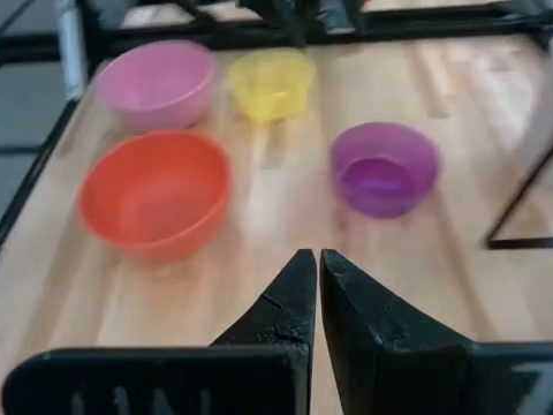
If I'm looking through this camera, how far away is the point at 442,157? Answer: The depth is 45.5 centimetres.
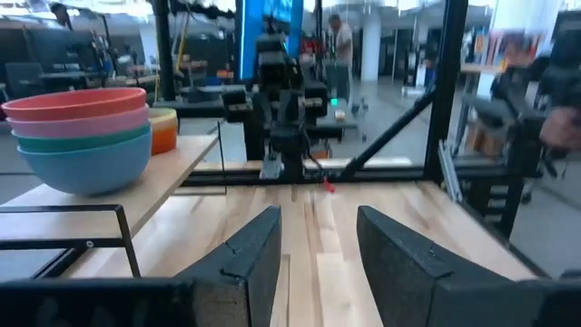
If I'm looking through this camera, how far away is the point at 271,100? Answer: The depth is 53.4 centimetres.
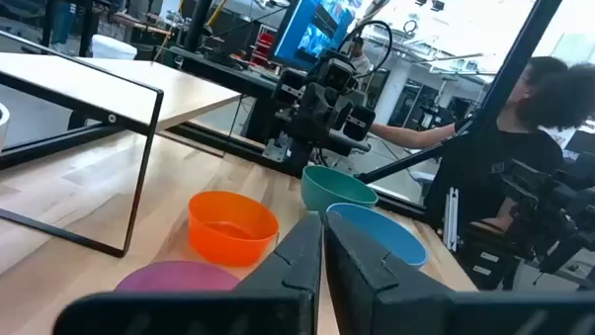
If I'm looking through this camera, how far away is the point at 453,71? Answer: The depth is 427.3 centimetres.
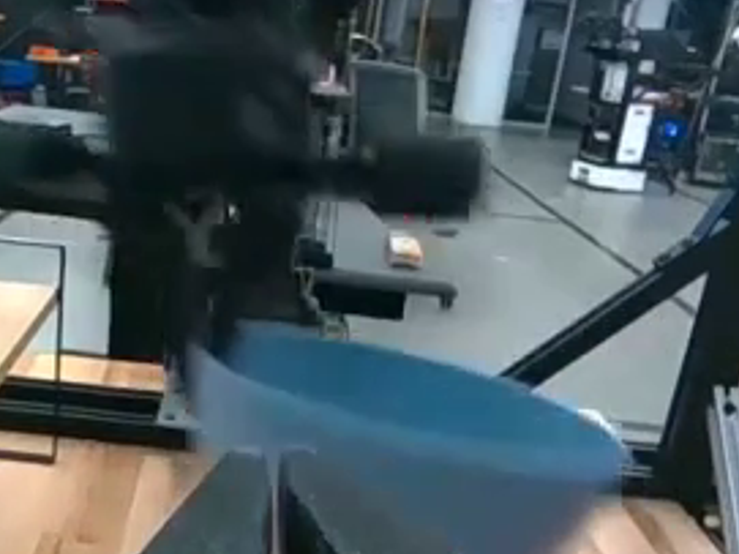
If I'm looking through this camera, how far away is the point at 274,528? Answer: The depth is 8.8 centimetres.
